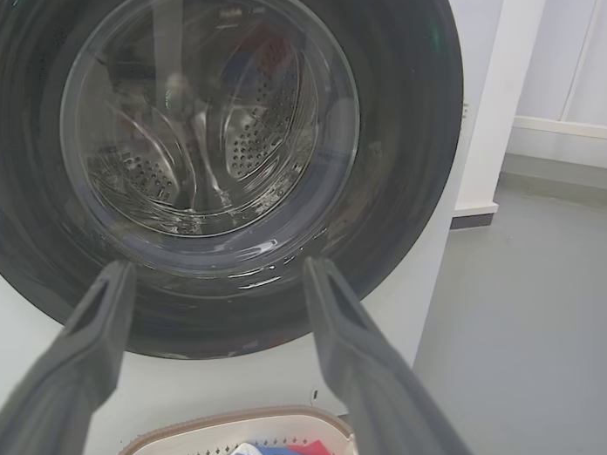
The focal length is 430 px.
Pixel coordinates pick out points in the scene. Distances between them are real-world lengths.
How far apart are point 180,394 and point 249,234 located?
244mm

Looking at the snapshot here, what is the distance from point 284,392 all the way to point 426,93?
442 mm

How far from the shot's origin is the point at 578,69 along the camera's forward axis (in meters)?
1.703

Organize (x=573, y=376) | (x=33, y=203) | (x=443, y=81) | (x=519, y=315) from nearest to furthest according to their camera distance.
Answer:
(x=33, y=203) < (x=443, y=81) < (x=573, y=376) < (x=519, y=315)

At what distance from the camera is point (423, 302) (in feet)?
2.072

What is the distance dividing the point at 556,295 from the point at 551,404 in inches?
15.12

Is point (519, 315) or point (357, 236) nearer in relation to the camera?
point (357, 236)

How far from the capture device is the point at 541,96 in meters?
1.803

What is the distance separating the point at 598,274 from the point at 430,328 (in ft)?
1.799

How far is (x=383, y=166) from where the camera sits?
0.476 metres

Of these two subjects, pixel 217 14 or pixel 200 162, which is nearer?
pixel 217 14

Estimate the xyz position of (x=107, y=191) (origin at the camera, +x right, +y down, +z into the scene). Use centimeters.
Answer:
(-21.4, -4.0, 44.4)

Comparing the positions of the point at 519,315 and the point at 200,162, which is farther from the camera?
the point at 519,315

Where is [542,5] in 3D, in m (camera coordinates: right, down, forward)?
(0.607, -0.570, 1.191)

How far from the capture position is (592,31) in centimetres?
164.0

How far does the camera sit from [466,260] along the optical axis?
1240 millimetres

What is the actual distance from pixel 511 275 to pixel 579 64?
3.293 ft

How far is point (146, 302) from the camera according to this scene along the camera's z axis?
458 millimetres

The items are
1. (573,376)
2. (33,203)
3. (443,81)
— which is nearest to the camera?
(33,203)

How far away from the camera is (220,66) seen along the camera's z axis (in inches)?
17.12

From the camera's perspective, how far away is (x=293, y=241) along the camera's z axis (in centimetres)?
51.6

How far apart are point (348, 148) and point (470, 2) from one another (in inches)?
7.25

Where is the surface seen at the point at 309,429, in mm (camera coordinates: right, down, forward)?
(7, 262, 550)
